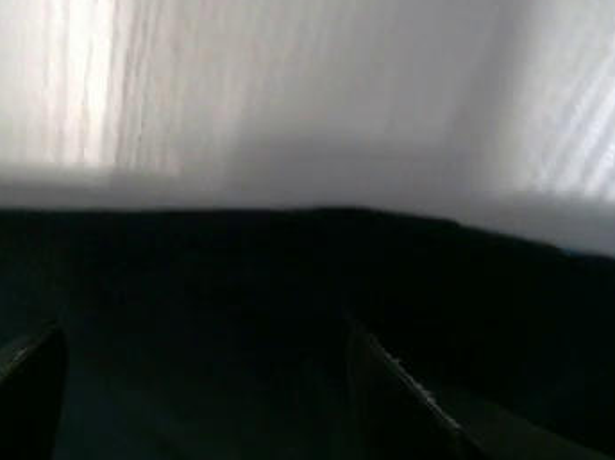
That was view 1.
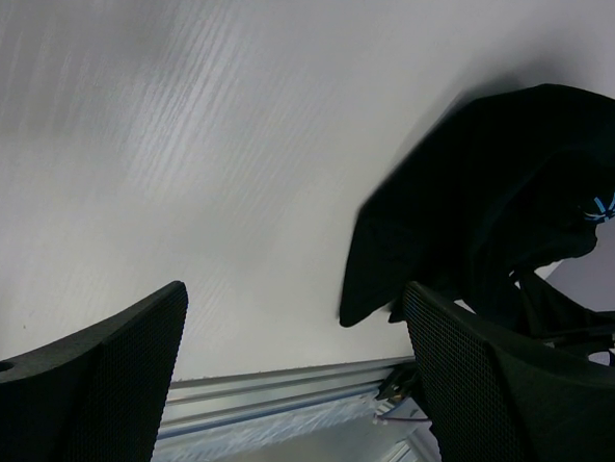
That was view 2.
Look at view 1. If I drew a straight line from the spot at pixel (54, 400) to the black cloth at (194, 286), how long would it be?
4.1 cm
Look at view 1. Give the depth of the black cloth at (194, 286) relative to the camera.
15.7 cm
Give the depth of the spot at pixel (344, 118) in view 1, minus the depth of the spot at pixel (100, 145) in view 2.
-2.9 cm
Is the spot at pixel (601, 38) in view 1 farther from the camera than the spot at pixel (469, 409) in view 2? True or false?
true
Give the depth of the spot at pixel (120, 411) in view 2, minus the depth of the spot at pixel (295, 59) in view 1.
-4.3 cm
